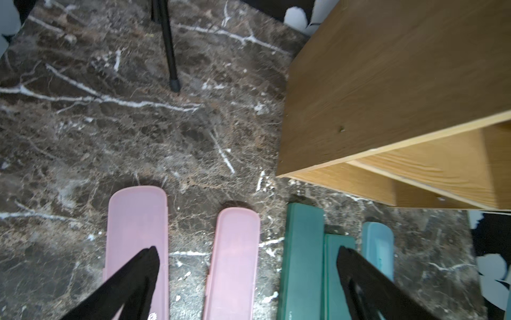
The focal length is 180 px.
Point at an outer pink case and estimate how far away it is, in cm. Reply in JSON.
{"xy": [231, 278], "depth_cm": 27.6}
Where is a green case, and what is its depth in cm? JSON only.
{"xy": [302, 259], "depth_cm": 31.1}
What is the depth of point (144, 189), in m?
0.267
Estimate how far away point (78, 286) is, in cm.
23.2
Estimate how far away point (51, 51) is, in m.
0.281
